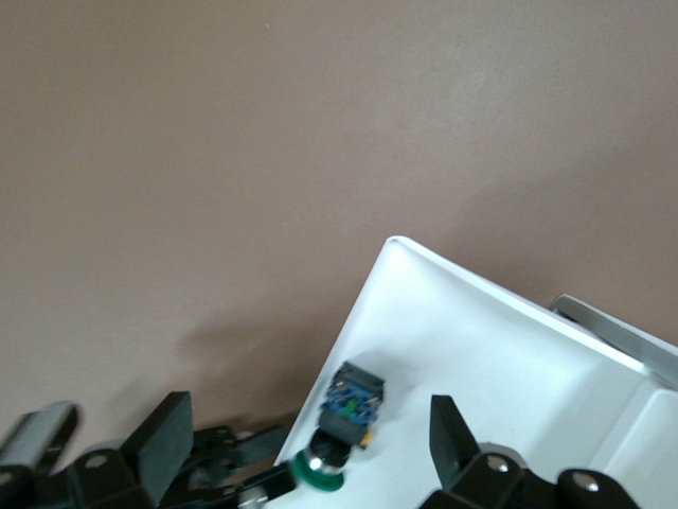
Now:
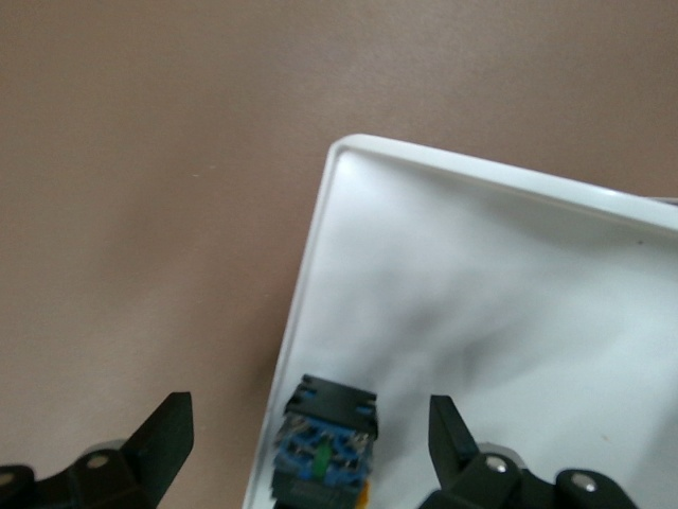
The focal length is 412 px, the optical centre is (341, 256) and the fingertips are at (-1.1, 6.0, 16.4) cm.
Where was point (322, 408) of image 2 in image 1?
[356, 379]
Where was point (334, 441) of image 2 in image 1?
[359, 399]
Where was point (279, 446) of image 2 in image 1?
[327, 396]
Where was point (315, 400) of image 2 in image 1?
[352, 374]
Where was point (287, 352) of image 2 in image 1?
[338, 347]
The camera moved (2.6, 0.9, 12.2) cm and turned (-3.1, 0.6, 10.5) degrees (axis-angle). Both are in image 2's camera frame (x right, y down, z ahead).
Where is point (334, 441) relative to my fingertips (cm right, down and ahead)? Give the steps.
Match in image 1: (359, 399)
Lens distortion: small
Corrected for the turn = (359, 399) rotated by (3.1, -0.6, -10.5) degrees = (378, 369)
Shift in y = 369 - 441 = -72 px
Pixels from centre = 369 - 256 = 113 px
Depth = (focal length * move down - pixels from centre * move ahead) / shift = (412 * 0.9 - 113 * 12.2) / (-72) = (370.8 - 1378.6) / (-72) = -1007.8 / (-72) = 14.0 cm
Right of the camera = (x - centre x) * depth / focal length = (334 - 341) * 14.0 / 412 = -0.2 cm
Down from the camera = (y - centre y) * depth / focal length = (441 - 256) * 14.0 / 412 = 6.3 cm
Offset = (right, down, depth) - fingertips = (-0.2, 6.3, 14.0) - (-1.1, 6.0, 16.4) = (0.9, 0.3, -2.4) cm
Between the fingers? yes
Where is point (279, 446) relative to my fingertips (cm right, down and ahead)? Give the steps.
Match in image 1: (327, 396)
Lens distortion: small
Corrected for the turn = (327, 396) rotated by (3.1, -0.6, -10.5) degrees = (346, 372)
Shift in y = 372 - 446 = -74 px
Pixels from centre = 372 - 256 = 116 px
Depth = (focal length * move down - pixels from centre * move ahead) / shift = (412 * 0.9 - 116 * 12.2) / (-74) = (370.8 - 1415.2) / (-74) = -1044.4 / (-74) = 14.1 cm
Right of the camera = (x - centre x) * depth / focal length = (279 - 341) * 14.1 / 412 = -2.1 cm
Down from the camera = (y - centre y) * depth / focal length = (446 - 256) * 14.1 / 412 = 6.5 cm
Offset = (right, down, depth) - fingertips = (-2.1, 6.5, 14.1) - (-1.1, 6.0, 16.4) = (-1.0, 0.5, -2.3) cm
Between the fingers? yes
